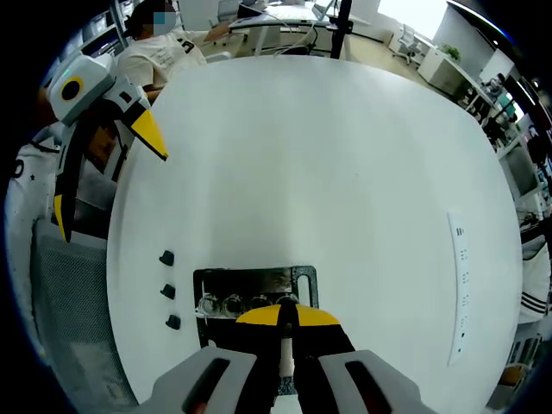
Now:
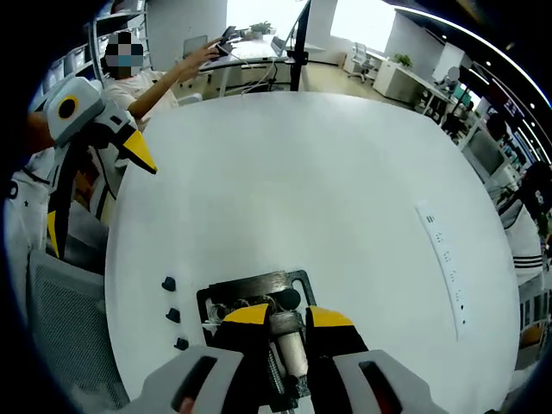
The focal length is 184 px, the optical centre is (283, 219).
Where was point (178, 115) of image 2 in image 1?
[204, 74]
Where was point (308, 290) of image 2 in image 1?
[313, 288]
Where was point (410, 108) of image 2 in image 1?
[453, 101]
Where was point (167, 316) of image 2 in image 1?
[162, 291]
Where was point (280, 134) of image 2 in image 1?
[313, 102]
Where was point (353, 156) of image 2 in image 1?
[391, 141]
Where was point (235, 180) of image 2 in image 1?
[253, 149]
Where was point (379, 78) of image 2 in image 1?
[424, 64]
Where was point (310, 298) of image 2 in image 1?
[314, 297]
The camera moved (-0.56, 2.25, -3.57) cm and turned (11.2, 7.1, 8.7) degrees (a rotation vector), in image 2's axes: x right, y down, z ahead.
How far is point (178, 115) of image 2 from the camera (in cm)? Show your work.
In image 1: (204, 74)
Lens distortion: too large to triangulate
Estimated depth: about 38.3 cm
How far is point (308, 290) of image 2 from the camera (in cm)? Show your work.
In image 1: (313, 288)
Lens distortion: small
With the camera's turn undone = (313, 288) rotated by (-11.2, -7.1, -8.7) degrees = (305, 327)
Shift in y = 327 - 290 = 37 px
Pixels from centre = 327 - 219 = 108 px
Depth = (focal length * move down - pixels from centre * move ahead) / shift = (184 * 2.25 - 108 * (-3.57)) / 37 = (414 - (-385.56)) / 37 = 799.56 / 37 = 21.6 cm
